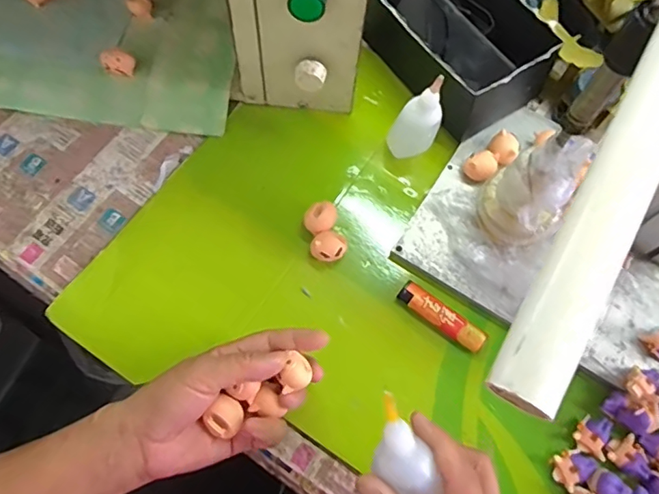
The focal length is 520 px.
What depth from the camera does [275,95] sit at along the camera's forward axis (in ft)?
1.581

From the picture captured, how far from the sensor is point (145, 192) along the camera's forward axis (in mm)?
472

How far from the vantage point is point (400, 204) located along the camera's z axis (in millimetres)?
477

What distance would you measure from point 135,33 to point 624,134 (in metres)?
0.482

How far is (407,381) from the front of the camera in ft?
1.376

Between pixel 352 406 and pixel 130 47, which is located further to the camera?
pixel 130 47

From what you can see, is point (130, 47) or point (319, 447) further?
point (130, 47)

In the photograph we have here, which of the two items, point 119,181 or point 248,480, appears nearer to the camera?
point 119,181

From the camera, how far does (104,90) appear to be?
1.626 ft

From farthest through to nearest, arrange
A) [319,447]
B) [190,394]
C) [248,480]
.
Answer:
[248,480]
[319,447]
[190,394]

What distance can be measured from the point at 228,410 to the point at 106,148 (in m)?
0.280

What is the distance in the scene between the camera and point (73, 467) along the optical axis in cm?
33.8

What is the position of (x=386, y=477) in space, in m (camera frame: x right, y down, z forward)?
(0.032, 0.132, 0.297)

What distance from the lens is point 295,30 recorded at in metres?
0.406

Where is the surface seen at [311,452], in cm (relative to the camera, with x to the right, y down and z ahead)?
(-1.4, 16.0, 40.3)

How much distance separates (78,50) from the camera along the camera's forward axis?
1.661 ft

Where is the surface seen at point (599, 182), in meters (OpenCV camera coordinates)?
(0.084, -0.020, 0.161)

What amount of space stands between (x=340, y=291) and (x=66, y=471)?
235 mm

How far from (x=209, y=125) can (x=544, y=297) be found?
1.328 ft

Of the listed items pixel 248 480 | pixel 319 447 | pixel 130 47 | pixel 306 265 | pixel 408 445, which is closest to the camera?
pixel 408 445

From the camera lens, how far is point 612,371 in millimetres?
421

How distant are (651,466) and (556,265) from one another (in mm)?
341

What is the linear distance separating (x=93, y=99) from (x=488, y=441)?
0.465 meters
